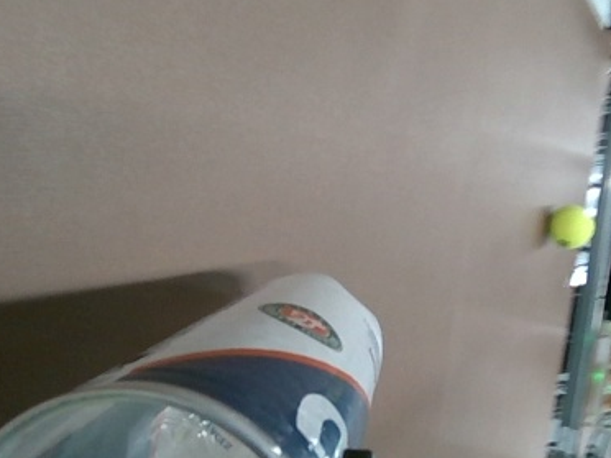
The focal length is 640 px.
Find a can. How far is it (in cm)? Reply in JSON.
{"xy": [235, 417], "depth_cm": 12.2}
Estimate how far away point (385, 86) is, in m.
0.418
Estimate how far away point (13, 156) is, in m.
0.199
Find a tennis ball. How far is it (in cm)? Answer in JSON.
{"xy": [572, 229], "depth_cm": 94.8}
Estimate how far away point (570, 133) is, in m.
1.019
